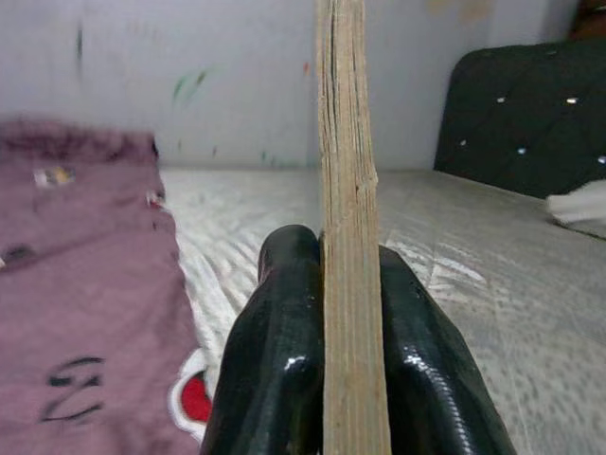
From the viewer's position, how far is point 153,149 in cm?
119.4

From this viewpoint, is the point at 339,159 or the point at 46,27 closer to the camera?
the point at 339,159

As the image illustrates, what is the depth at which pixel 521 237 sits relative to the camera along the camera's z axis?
89.7 cm

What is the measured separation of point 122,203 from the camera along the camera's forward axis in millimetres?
791

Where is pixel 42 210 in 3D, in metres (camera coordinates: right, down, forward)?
(-0.494, -0.029, 0.714)

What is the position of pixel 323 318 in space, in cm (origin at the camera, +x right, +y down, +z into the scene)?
(0.3, 1.5, 6.4)

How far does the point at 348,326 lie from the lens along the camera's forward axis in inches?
2.38

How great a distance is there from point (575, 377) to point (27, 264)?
69.1cm

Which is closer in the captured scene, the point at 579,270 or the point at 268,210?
the point at 579,270

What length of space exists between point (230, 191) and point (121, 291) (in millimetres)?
628

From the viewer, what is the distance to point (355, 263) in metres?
0.063

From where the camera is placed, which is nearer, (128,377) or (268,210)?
(128,377)

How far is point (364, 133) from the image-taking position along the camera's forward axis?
0.073 m

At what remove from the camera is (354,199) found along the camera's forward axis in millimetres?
67

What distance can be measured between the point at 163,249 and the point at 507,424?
0.505 metres

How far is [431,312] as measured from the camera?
67 millimetres

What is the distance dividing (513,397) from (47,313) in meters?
0.495

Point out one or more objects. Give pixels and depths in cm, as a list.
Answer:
- yellowed page block [349,238]: 6.5 cm
